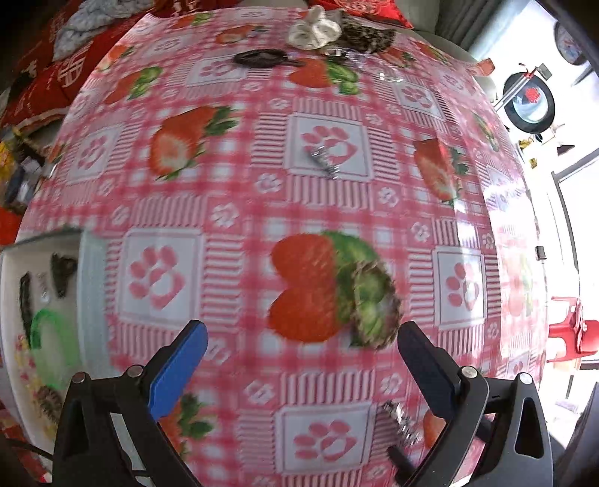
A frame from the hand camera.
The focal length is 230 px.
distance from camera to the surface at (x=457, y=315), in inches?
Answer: ~6 in.
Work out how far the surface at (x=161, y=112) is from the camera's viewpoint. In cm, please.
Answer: ~17 cm.
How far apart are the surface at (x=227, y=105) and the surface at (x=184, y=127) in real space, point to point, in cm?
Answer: ~5 cm.
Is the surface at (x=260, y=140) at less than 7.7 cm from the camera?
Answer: No.
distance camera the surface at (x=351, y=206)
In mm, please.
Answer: ~172 mm.
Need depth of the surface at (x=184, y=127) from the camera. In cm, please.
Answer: ~17 cm.
